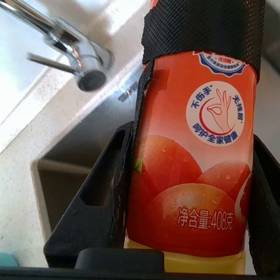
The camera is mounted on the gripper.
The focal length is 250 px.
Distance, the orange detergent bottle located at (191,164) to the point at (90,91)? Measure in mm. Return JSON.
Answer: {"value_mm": 346}
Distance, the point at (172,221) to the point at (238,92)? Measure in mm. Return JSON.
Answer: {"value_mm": 55}
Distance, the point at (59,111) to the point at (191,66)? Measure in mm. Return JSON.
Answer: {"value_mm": 423}
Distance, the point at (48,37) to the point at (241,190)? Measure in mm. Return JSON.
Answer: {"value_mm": 366}
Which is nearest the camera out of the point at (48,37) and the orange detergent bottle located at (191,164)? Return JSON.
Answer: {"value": "orange detergent bottle located at (191,164)"}
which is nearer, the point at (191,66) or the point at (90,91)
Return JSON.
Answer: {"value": "point at (191,66)"}
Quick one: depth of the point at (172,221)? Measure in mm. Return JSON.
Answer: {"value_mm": 88}
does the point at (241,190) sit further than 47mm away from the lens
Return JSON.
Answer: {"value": true}
